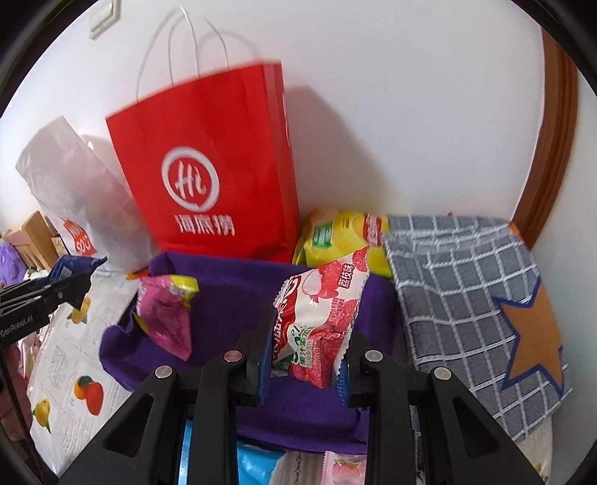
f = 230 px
What is the distance between the camera and the pink-and-yellow packet @ (166, 317) in m?
about 0.220 m
What is the distance between the camera and the surface at (368, 71) in m?
about 0.220 m
What is the distance between the camera and the surface at (197, 152) in m?
about 0.207 m
What is the distance between the camera and the surface at (363, 369) in m?
about 0.072 m
What is the distance between the camera and the red-and-white lychee snack packet @ (320, 317) in m?
about 0.084 m
What is the distance between the camera and the large yellow snack bag @ (343, 234) in m?
about 0.310 m
What's the camera depth reading for the surface at (206, 126) in m?
about 0.185 m
What distance is the surface at (296, 195) from the camera at in m?
about 0.343 m
